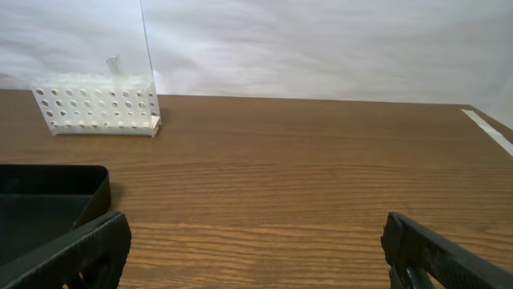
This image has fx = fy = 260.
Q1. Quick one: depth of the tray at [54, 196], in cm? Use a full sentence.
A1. The tray lies at roughly 33.2 cm from the camera.

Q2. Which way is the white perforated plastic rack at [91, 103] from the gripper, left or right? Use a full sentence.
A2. Horizontally, the white perforated plastic rack is offset from the gripper to the left.

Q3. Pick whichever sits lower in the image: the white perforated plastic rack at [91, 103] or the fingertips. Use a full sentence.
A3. In the image, the fingertips appear lower than the white perforated plastic rack at [91, 103].

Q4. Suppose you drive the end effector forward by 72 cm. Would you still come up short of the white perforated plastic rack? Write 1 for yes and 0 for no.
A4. 0

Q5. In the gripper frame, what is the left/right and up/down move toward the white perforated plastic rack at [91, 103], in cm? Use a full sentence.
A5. To center the white perforated plastic rack at [91, 103] on the tool axis, the gripper moves 27.6 cm to the left and 6.7 cm down.

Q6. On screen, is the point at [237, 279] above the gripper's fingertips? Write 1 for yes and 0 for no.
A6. 0.

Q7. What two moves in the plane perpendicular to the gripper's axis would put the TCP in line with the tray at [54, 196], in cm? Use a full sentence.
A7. The alignment correction needed for the tray at [54, 196] in the end effector's frame is 26.0 cm to the left and 13.9 cm down.

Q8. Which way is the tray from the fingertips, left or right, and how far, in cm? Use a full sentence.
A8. With respect to the gripper tips, the lateral displacement of the tray is 26.0 cm to the left.

